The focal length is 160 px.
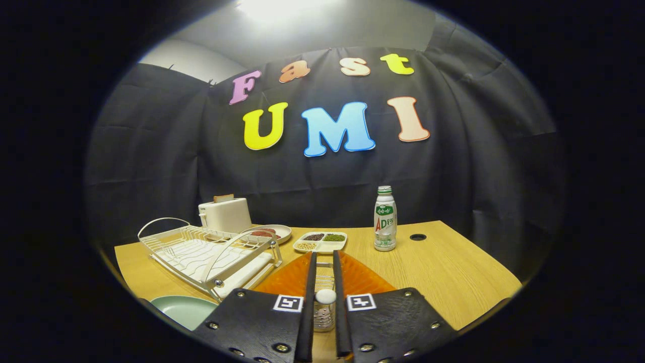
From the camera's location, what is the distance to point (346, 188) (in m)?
0.754

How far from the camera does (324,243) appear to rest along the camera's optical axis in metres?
0.467

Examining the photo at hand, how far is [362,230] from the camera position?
24.06 inches

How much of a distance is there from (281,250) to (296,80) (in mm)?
1004

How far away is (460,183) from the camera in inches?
23.72

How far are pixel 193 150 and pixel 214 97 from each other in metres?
0.516

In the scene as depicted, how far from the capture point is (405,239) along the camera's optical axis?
458 mm

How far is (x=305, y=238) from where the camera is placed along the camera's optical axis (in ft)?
1.744

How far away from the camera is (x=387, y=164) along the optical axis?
71.0 centimetres

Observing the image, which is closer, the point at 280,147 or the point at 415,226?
the point at 415,226

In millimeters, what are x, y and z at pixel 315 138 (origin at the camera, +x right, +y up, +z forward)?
(-57, 276, 765)

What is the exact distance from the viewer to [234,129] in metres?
0.836

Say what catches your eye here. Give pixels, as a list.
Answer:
- basket (323, 315)
- rack (211, 254)
- plate (184, 308)
- table (453, 272)

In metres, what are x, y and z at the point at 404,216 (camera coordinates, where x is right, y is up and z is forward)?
(0.357, -0.150, 0.695)

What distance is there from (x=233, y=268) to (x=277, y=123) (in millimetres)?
811

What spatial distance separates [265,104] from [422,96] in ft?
2.916

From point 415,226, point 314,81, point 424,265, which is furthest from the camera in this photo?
point 314,81
